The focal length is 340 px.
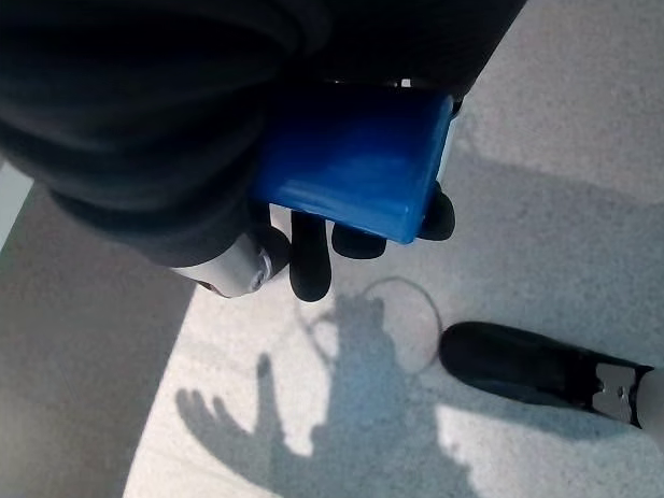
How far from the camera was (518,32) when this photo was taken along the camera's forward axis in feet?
1.617

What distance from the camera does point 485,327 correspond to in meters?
0.388

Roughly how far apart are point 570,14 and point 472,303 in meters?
0.429

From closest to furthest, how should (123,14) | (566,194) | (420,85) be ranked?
(123,14), (420,85), (566,194)

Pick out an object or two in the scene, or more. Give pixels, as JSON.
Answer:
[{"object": "blue crank handle", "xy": [352, 173]}]

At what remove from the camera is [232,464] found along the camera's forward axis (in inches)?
14.59

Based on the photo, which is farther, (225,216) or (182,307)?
(182,307)

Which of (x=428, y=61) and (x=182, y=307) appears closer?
(x=428, y=61)

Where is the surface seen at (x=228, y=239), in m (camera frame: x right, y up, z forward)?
(-0.026, 0.002, 0.084)

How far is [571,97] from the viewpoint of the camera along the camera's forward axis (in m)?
0.459

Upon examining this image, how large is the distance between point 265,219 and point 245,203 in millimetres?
38

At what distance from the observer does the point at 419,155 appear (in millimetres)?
78

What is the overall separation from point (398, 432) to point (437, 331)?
0.121 meters

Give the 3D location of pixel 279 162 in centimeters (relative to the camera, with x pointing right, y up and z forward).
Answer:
(-1.3, 2.1, 8.3)

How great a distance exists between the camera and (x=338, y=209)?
84mm

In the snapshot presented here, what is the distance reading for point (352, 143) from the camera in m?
0.080

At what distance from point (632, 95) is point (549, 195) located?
0.174m

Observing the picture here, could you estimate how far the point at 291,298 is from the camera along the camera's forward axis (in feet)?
1.377
